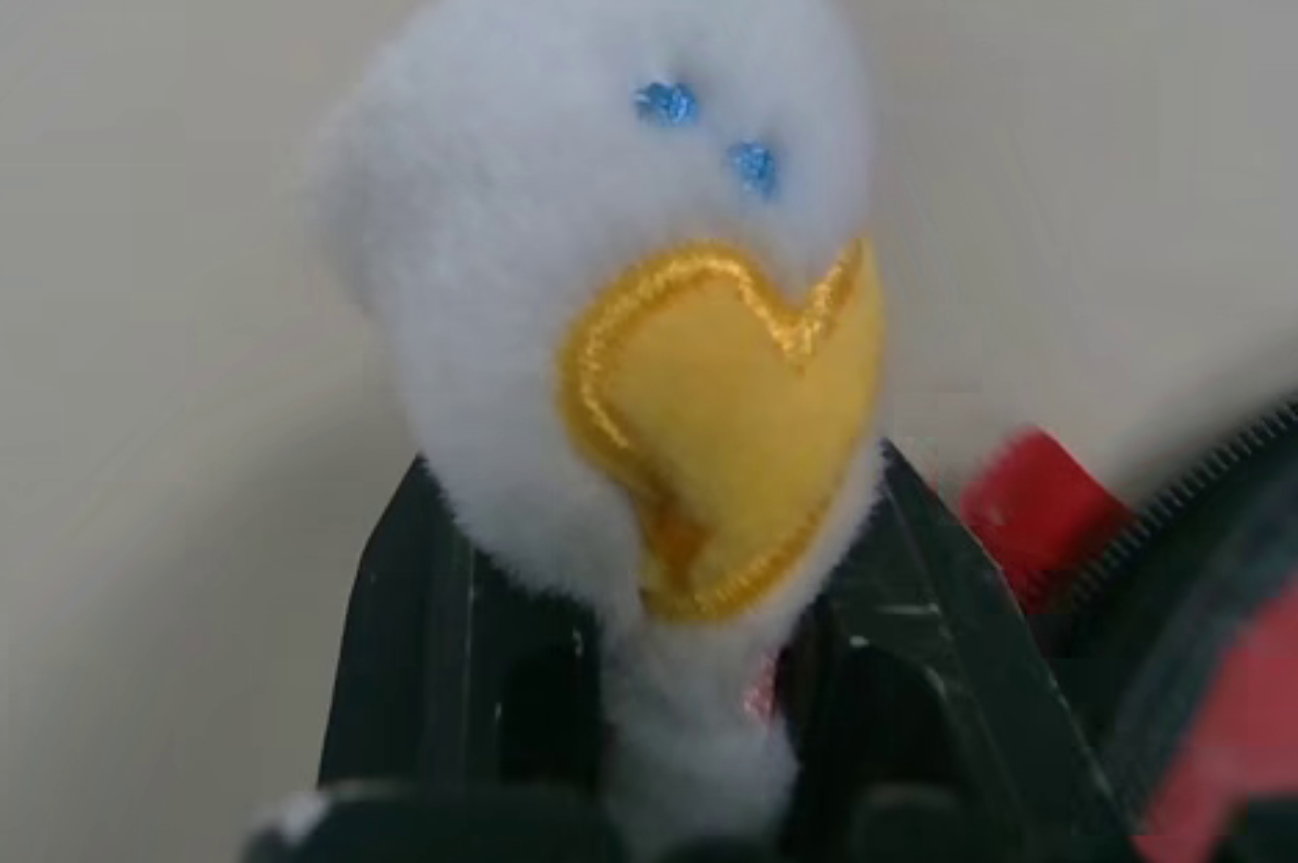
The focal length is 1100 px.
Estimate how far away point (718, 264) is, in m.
0.06
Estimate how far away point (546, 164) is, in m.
0.07
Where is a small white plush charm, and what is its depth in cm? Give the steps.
Position in the image: (590, 178)
Edge pixels: (443, 484), (874, 278)
Span in the image = sqrt((874 - 443)^2 + (484 - 278)^2) = 478 px
Real span: about 3.1 cm
Distance = focal length * real span / span in the image = 1100 * 3.1 / 478 = 7.1 cm
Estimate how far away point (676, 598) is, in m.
0.06
